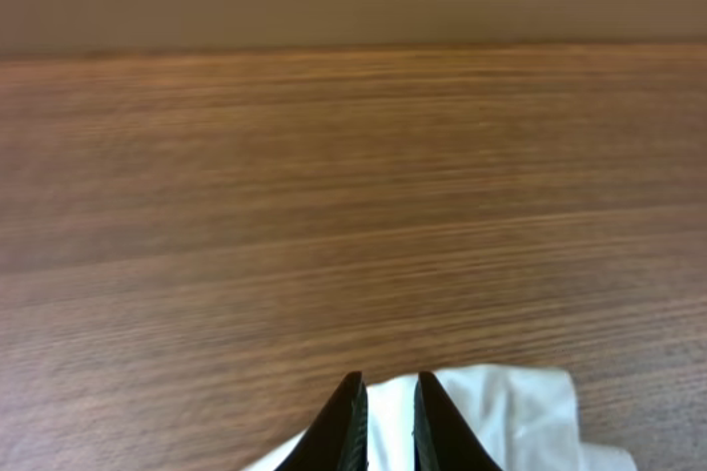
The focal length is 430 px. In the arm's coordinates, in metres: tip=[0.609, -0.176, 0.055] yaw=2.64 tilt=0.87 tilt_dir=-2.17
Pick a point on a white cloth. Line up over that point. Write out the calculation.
White cloth: at (517, 403)
Going straight down, the gripper lands at: (371, 405)
Error right in the picture ≈ 0.053 m
Error up in the picture ≈ 0.002 m
Picture right, in the arm's axes = (cos(yaw), sin(yaw)) = (cos(2.64), sin(2.64)) = (-0.877, 0.481)
Picture up, in the arm's axes = (-sin(yaw), cos(yaw)) = (-0.481, -0.877)
Move = error right * picture right + error up * picture up = 0.053 * (-0.877, 0.481) + 0.002 * (-0.481, -0.877) = (-0.047, 0.024) m
Target = tip + move = (0.609, -0.176) + (-0.047, 0.024) = (0.562, -0.152) m
Distance to move = sqrt((-0.047)^2 + 0.024^2) = 0.053 m
Lined up to begin with (within 0.02 m)? 0.053 >= 0.02, so no
